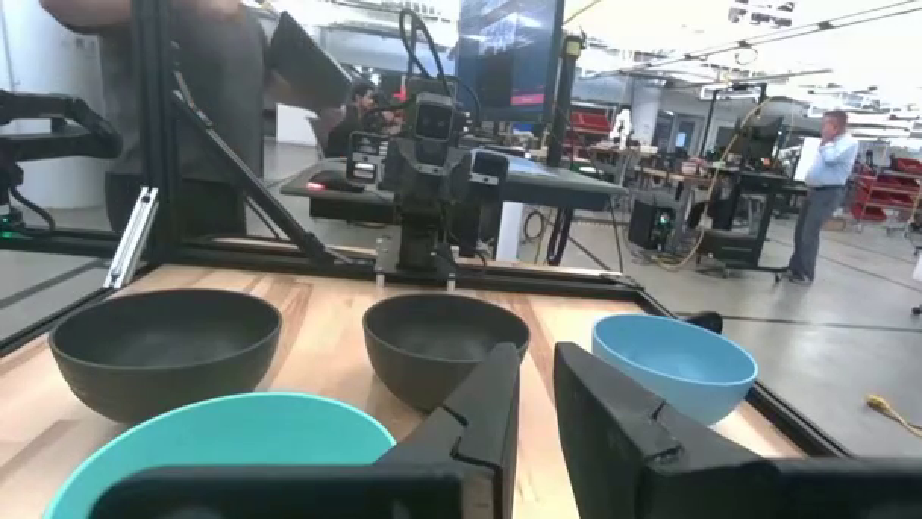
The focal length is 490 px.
**Before approaching the light blue bowl at (692, 366), how far must I move horizontally and vertically to be lined up?**
You'd go 20cm right and 21cm down.

**How far off is the top black bowl at (167, 349) from the hand's fingertips?**
approx 42cm

**Distance the end effector must still advance to draw even with the light blue bowl at (692, 366)?**
Approximately 34cm.

